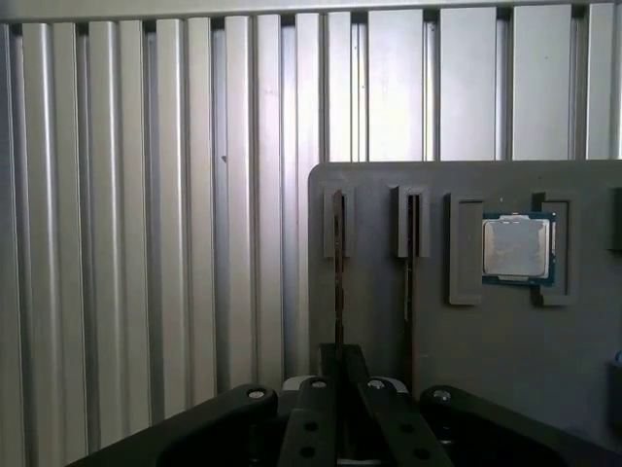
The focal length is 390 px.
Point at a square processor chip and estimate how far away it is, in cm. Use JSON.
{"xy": [519, 238], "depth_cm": 19.4}
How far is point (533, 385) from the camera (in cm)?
20.6
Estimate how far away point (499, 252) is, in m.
0.197
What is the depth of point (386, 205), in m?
0.206
